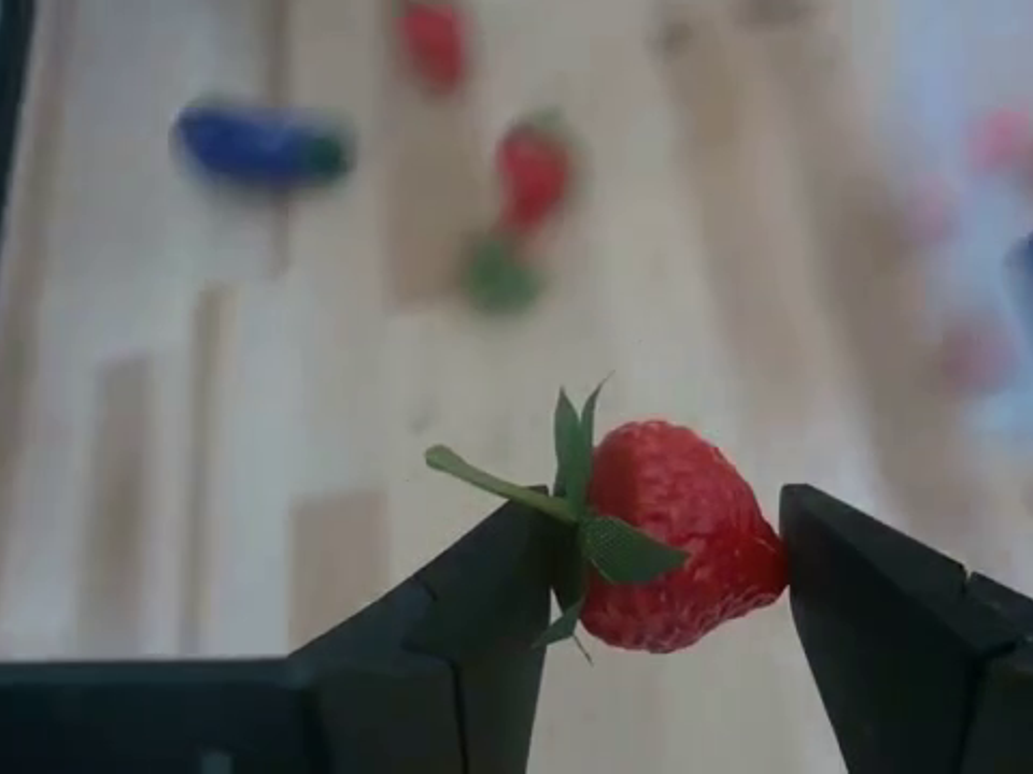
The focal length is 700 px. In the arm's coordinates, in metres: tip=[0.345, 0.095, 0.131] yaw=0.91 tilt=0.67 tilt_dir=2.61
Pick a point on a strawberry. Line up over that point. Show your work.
Strawberry: pixel (663, 534)
Going straight down, the gripper lands at: (670, 510)
Offset right in the picture: about -0.001 m
Offset up in the picture: about -0.005 m
Picture right, in the arm's axes = (cos(yaw), sin(yaw)) = (cos(0.91), sin(0.91)) = (0.614, 0.790)
Picture up, in the arm's axes = (-sin(yaw), cos(yaw)) = (-0.790, 0.614)
Move = offset right * picture right + offset up * picture up = -0.001 * (0.614, 0.790) + (-0.005) * (-0.790, 0.614) = (0.003, -0.004) m
Goal = tip + move = (0.345, 0.095) + (0.003, -0.004) = (0.348, 0.091) m
Distance to move = sqrt(0.003^2 + (-0.004)^2) = 0.005 m
Lined up before moving (within 0.02 m)? 0.005 < 0.02, so yes
